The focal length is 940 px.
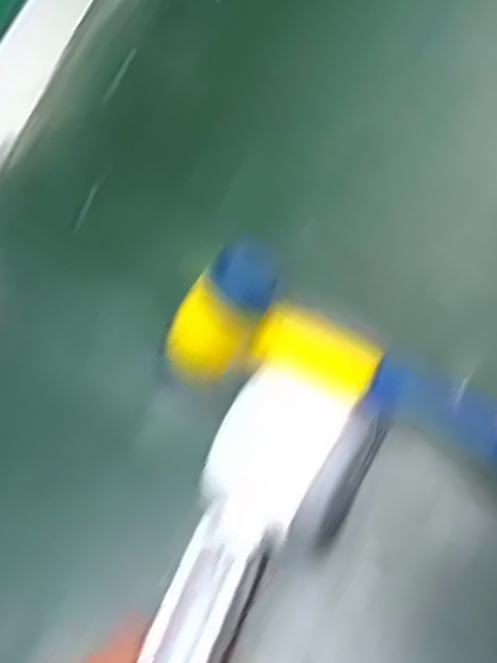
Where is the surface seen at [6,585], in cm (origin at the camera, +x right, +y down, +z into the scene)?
(-10.5, 11.0, 45.6)

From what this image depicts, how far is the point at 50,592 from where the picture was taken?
463 millimetres

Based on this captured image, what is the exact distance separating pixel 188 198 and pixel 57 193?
0.07 metres

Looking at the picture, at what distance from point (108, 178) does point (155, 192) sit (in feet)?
0.09

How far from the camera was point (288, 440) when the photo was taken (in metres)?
0.40

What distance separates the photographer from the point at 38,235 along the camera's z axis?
490 mm

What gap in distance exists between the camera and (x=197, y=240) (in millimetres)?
516

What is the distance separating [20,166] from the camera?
1.589 ft

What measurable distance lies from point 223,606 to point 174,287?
0.630 ft

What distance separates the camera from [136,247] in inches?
19.97

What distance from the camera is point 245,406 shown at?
1.315ft

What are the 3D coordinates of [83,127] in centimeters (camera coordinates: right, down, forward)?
(-8.6, -10.8, 49.4)

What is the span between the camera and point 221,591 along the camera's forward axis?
374 mm

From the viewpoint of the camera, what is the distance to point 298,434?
1.323ft

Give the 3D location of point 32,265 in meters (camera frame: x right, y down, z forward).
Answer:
(-0.107, -0.036, 0.489)
